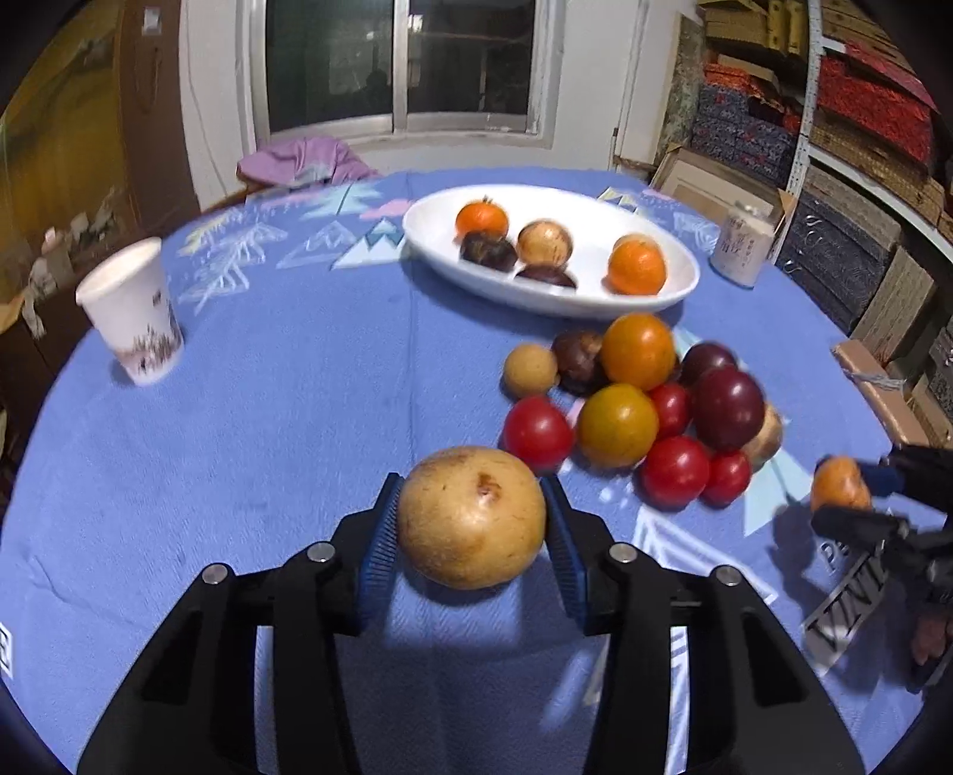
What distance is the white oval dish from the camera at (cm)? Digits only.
19.6

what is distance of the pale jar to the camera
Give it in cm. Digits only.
29.2

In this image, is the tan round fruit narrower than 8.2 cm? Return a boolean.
true

